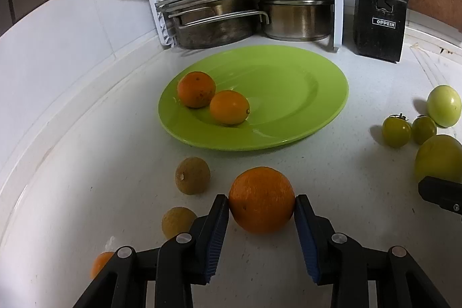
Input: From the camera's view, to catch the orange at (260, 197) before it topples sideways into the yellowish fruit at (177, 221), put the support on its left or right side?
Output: Left
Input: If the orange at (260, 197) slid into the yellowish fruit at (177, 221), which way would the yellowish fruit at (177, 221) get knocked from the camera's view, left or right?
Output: Left
